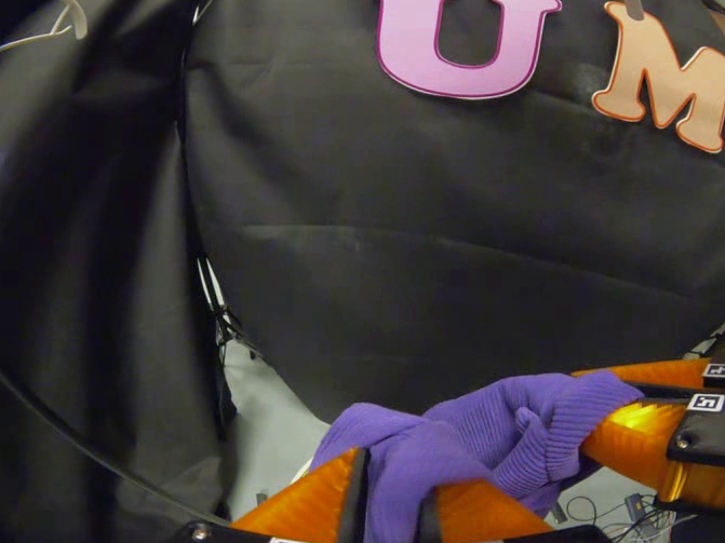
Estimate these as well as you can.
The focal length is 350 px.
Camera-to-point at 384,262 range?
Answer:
560 millimetres
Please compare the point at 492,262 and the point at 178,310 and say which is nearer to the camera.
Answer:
The point at 492,262
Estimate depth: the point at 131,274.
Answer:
537 millimetres
